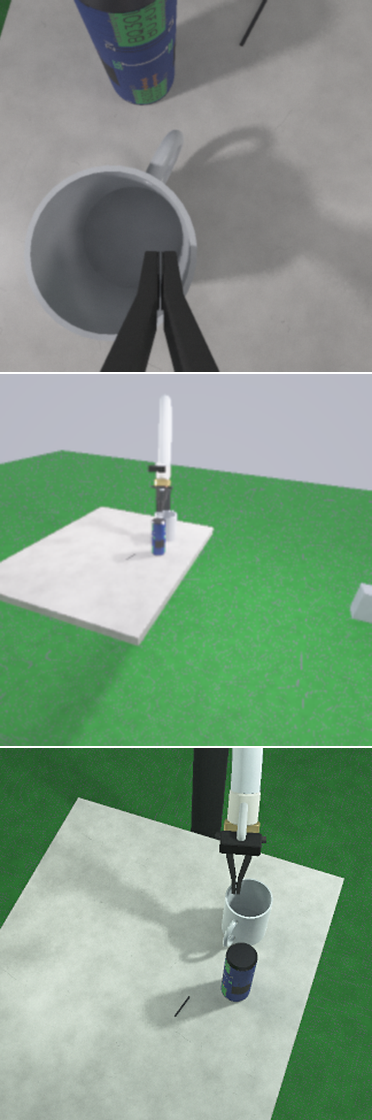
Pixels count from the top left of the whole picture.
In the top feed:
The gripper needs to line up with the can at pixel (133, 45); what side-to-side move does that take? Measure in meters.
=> left by 0.014
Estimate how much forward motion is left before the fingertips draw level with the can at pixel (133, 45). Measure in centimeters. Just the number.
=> 6.8
